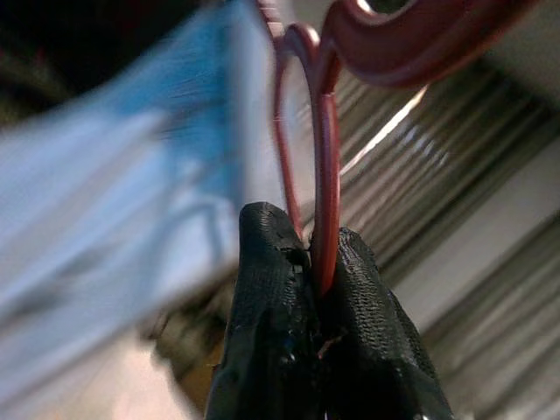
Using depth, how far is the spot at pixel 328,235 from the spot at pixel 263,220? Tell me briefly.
approx 0.8 in
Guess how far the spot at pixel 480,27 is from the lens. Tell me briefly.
I'd say 2.0 in.
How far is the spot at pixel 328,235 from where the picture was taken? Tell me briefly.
About 2.7 in.
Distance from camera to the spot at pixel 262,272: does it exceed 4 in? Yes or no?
No
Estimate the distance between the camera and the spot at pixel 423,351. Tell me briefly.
Close to 2.5 in.
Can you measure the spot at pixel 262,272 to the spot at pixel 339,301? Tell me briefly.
Best guess: 0.6 in.
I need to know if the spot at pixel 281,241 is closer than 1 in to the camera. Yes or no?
No
